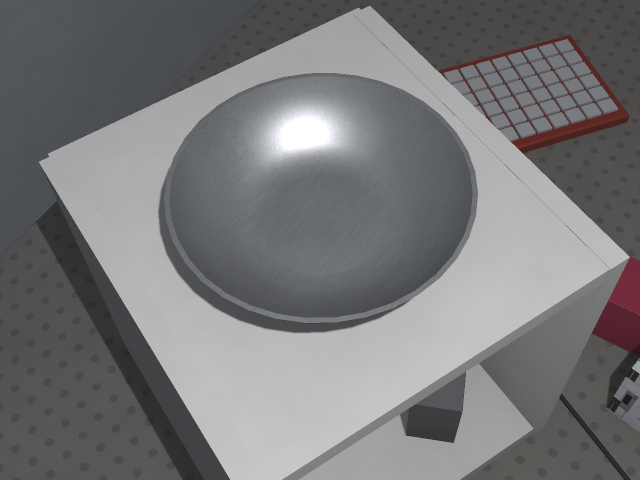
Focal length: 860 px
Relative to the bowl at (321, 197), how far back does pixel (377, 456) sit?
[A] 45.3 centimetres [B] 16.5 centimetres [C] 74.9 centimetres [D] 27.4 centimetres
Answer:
B
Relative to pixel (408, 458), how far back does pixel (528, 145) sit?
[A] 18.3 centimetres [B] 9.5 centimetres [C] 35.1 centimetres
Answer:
A
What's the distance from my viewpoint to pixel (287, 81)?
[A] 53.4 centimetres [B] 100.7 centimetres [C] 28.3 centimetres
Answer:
A
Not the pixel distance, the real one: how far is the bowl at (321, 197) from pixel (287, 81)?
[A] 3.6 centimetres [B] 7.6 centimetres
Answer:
B
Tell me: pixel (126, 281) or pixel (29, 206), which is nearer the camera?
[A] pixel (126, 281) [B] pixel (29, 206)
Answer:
A
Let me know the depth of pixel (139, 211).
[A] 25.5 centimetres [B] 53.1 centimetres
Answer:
B
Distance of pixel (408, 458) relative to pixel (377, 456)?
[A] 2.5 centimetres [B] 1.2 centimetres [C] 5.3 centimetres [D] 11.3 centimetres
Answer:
A
